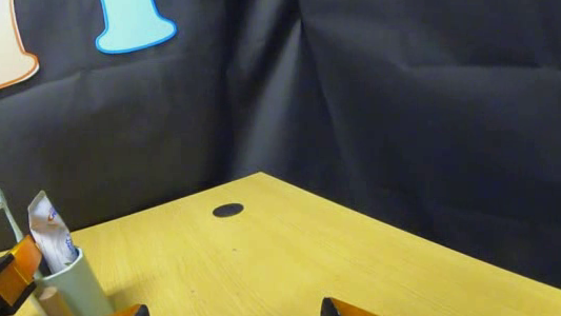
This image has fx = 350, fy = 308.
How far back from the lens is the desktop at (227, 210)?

55.3 centimeters

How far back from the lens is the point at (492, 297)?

24.5 centimeters

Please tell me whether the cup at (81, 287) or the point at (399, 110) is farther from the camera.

The point at (399, 110)

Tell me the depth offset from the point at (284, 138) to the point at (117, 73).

-25.6 centimeters

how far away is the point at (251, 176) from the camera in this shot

74.0 centimeters

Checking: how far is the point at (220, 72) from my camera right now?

72.2 centimeters

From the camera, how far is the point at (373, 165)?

81.2 centimeters

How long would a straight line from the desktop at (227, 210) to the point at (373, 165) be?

41.8 centimeters

